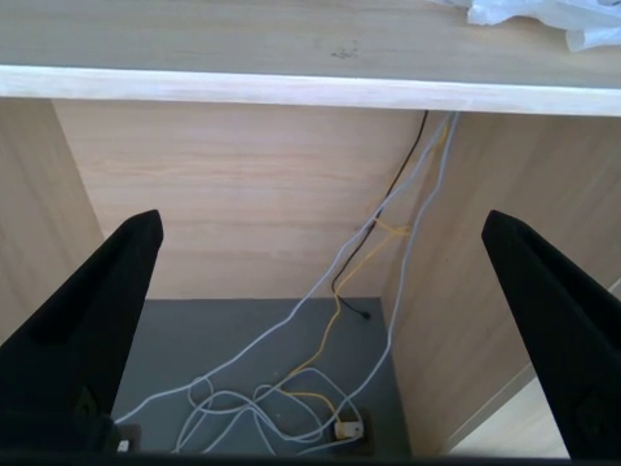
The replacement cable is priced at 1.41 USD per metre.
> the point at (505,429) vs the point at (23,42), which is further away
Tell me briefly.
The point at (505,429) is the farther one.
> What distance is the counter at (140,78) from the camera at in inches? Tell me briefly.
Approximately 8.9in.
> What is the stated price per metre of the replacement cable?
The stated price is 1.41 USD per metre.
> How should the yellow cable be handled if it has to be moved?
It should be loosened gently from the other cables rather than pulled sharply.
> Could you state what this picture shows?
The picture shows white, yellow and black cables hanging beneath a light wooden surface, with black gripper fingers on either side.
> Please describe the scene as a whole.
The view looks down at a pale wooden desk or shelf with an open space beneath it, enclosed by wood-grain panels. Several cables hang down and lie in loose loops on a dark grey floor. Two black gripper fingers extend into the view from the left and right sides.
